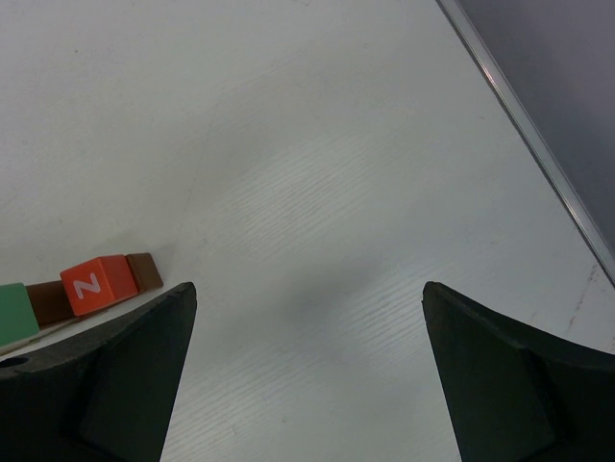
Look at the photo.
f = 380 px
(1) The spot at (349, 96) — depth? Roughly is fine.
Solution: 0.27 m.
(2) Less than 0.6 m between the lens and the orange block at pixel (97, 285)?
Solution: Yes.
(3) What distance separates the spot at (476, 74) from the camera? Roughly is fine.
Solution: 0.27 m.
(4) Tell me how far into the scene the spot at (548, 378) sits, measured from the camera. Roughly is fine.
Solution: 0.07 m.
